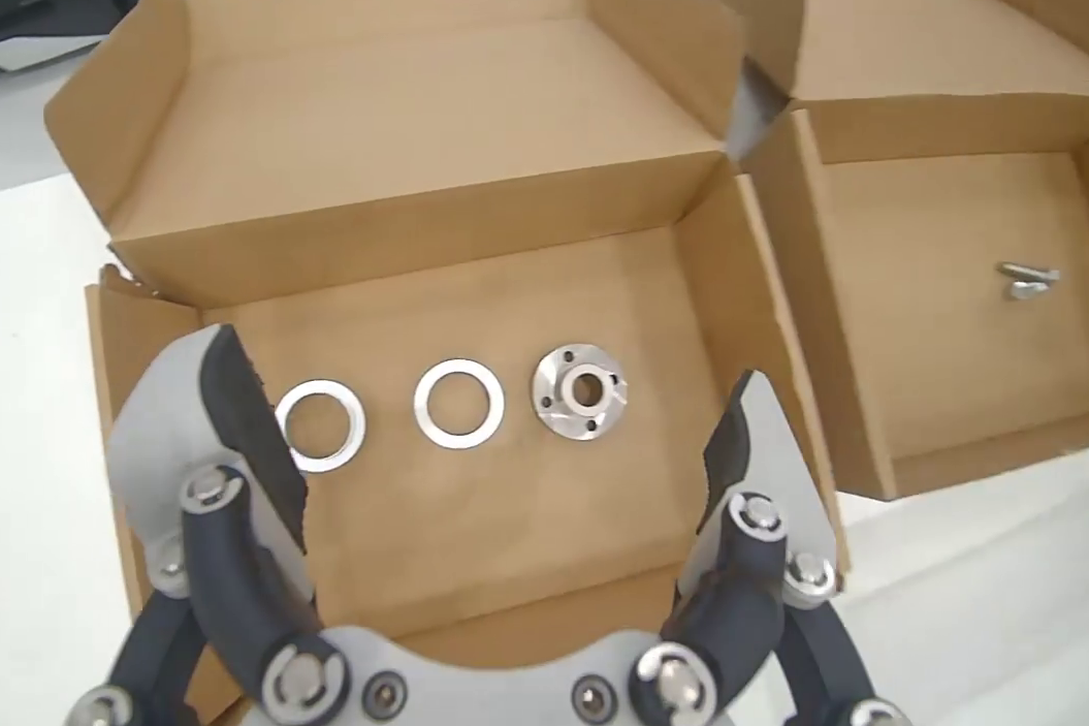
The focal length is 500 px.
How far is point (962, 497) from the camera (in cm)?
30.8
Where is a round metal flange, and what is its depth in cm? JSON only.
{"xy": [581, 389], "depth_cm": 28.5}
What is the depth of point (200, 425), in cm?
8.3
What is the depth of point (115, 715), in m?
0.067
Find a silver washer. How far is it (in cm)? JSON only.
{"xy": [467, 367], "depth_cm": 27.6}
